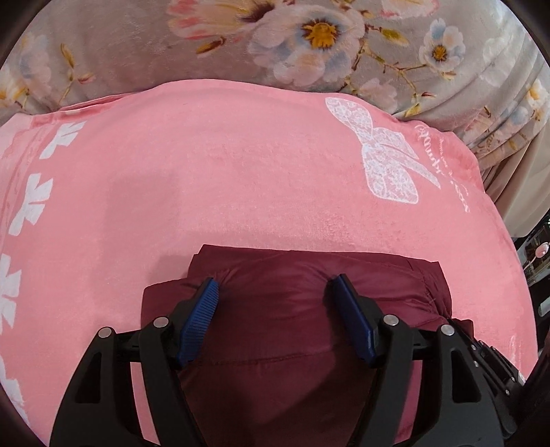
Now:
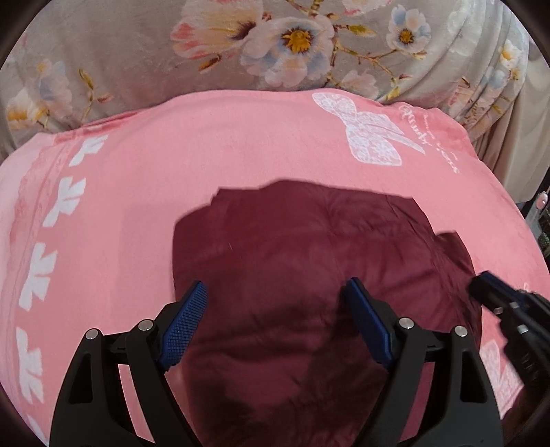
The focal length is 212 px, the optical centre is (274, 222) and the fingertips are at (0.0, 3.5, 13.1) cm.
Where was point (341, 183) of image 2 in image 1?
[352, 226]
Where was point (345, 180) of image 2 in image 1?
[357, 223]
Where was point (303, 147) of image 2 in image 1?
[313, 170]
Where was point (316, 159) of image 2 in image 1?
[326, 188]
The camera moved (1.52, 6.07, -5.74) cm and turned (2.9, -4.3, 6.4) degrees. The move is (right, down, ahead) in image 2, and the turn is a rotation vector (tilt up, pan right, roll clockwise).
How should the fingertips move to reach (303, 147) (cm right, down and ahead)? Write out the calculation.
Same point in image 1: (313, 170)
Lens distortion: too large to triangulate
Depth ≈ 31.6 cm
Right of the camera ≈ 4.5 cm
Down from the camera ≈ -11.8 cm
Offset = (right, down, depth) - fingertips = (4.5, -11.8, 31.6) - (0.0, 3.5, 13.1) = (4.5, -15.3, 18.5) cm
Would closing now pinch that exact spot? no
